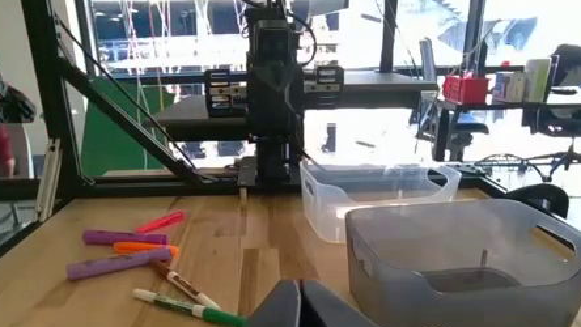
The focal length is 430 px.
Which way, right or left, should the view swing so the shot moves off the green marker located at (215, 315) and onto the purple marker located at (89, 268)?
left
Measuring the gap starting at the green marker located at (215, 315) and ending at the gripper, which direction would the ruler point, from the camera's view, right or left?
right
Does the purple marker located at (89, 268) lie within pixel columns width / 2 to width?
no
